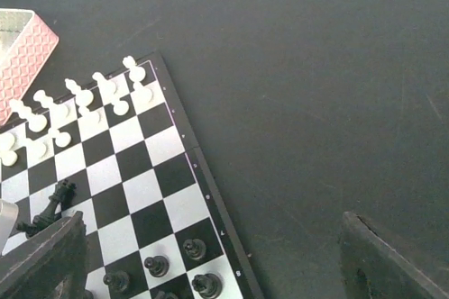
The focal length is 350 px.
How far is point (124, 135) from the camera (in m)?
0.347
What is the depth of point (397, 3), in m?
0.358
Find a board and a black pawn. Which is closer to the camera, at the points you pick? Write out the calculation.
Board: at (147, 196), depth: about 30.5 cm
Black pawn: at (157, 265), depth: about 26.0 cm
Compare the depths: 26.0 < 30.5
Answer: black pawn
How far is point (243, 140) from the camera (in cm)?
32.5
